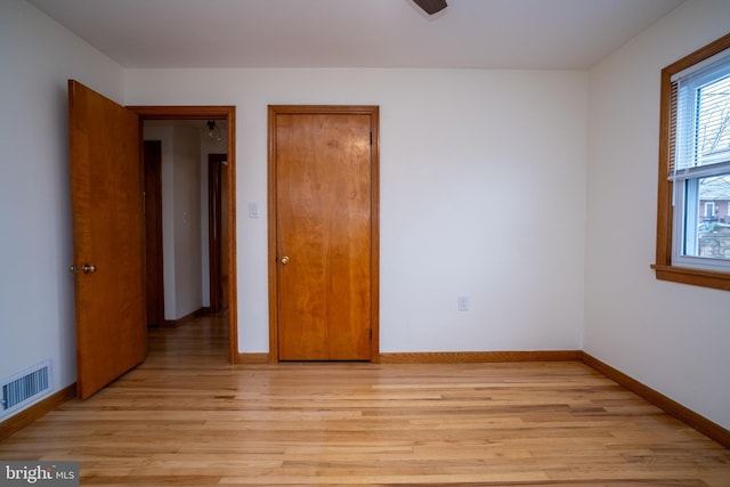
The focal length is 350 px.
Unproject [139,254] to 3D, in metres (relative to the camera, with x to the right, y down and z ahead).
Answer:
(-1.86, 0.09, 2.87)

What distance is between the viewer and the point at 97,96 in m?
2.37

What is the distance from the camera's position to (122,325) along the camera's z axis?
8.59ft

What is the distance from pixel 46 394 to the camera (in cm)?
213

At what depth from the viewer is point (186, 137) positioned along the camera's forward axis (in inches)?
168

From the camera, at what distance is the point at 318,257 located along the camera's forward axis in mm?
2924

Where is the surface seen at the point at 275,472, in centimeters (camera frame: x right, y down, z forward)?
(-42, 107, 162)

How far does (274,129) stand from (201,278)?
275 centimetres

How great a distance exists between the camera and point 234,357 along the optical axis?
2.91 meters

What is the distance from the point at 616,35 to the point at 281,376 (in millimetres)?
3438

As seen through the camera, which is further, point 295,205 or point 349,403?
point 295,205

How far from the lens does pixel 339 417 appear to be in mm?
2086

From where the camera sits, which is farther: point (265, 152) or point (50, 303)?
point (265, 152)

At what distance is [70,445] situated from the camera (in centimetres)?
182

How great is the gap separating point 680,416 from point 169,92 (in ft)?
13.9

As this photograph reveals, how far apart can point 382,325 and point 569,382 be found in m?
1.46

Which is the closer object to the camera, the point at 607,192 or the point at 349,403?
the point at 349,403

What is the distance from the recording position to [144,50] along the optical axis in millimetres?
2580

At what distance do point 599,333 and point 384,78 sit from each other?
2715mm

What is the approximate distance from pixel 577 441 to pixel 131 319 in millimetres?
3139

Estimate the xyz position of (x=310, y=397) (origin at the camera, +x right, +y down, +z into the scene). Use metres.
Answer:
(-0.37, 1.04, 2.35)
